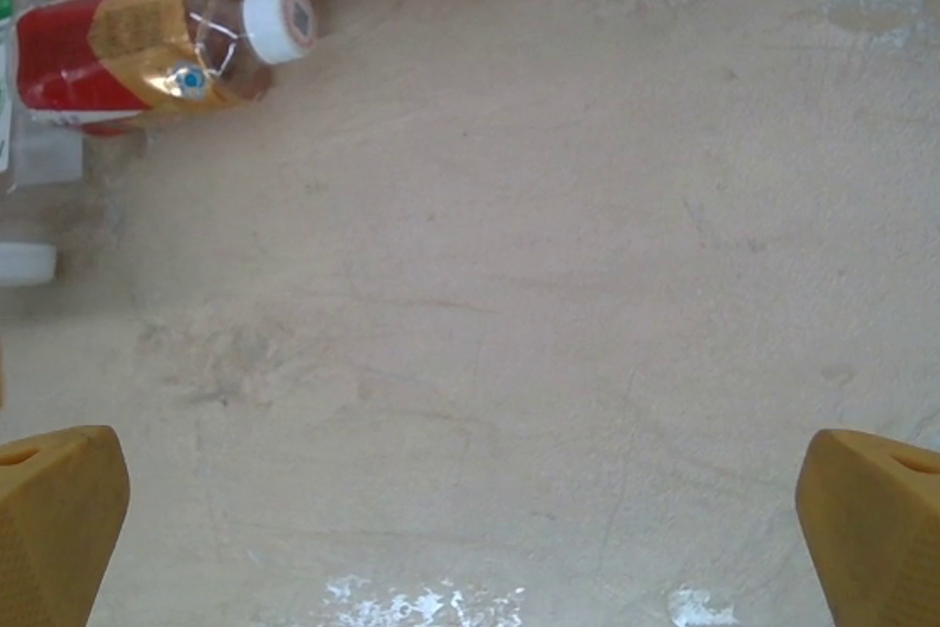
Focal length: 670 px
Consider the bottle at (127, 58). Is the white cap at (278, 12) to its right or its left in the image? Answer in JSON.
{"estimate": "right"}
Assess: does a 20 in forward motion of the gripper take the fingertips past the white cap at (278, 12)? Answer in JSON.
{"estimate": true}
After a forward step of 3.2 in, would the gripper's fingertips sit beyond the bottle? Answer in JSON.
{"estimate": false}
